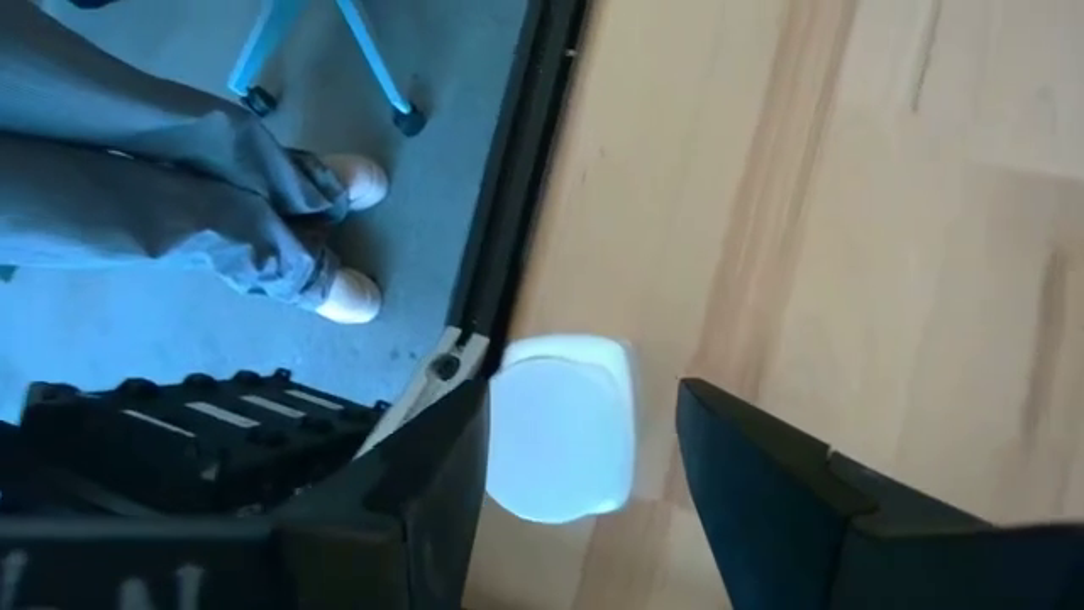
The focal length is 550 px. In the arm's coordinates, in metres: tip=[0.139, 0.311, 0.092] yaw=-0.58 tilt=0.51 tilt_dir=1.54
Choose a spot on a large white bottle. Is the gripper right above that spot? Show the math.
Large white bottle: at (564, 422)
Spot straight below the gripper: (602, 391)
Offset right in the image ≈ -0.008 m
Offset up in the image ≈ -0.006 m
Image right, in the arm's axes = (cos(yaw), sin(yaw)) = (cos(-0.58), sin(-0.58)) = (0.836, -0.548)
Image up, in the arm's axes = (-sin(yaw), cos(yaw)) = (0.548, 0.836)
Move = offset right × image right + offset up × image up = -0.008 × (0.836, -0.548) + (-0.006) × (0.548, 0.836) = (-0.010, -0.001) m
New position = tip + move = (0.139, 0.311) + (-0.010, -0.001) = (0.129, 0.310) m
Distance to move = √((-0.010)² + (-0.001)²) = 0.010 m
Lined up (within 0.02 m)? 0.010 < 0.02, so yes
